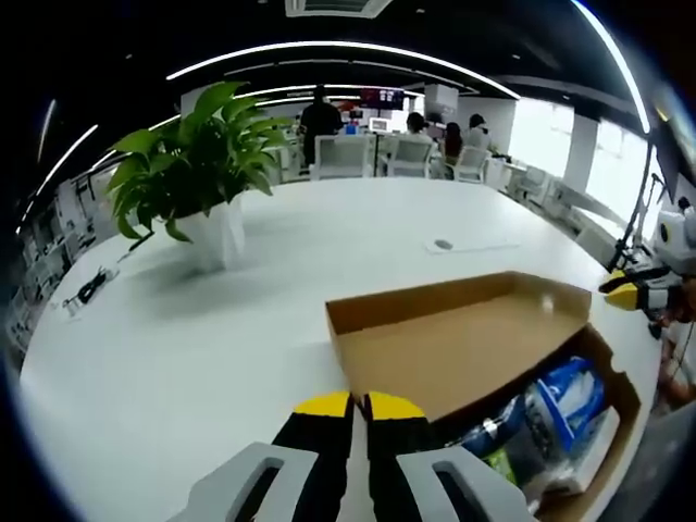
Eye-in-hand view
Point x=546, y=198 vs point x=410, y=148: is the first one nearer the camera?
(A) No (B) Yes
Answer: A
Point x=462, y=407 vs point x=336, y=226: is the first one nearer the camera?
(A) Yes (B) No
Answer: A
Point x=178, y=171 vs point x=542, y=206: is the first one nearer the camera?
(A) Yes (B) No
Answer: A
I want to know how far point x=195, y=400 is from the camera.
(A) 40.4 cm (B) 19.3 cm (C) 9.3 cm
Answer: B
